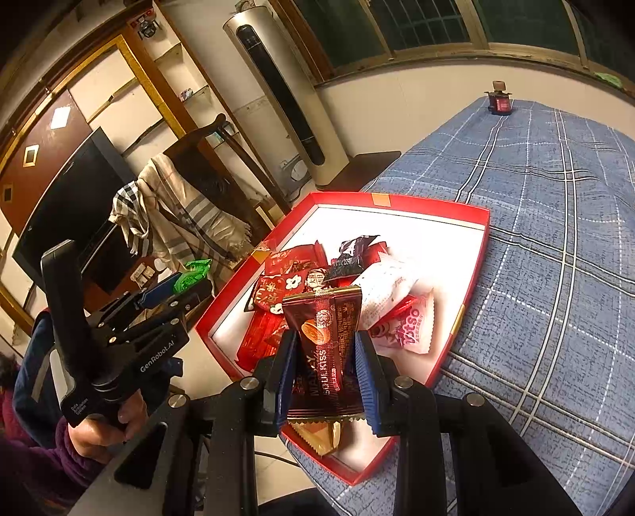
From the camera's point of view, which is nearer: pixel x=441, y=109 or pixel x=502, y=295? Return JSON.
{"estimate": "pixel x=502, y=295"}
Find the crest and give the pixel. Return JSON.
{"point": null}
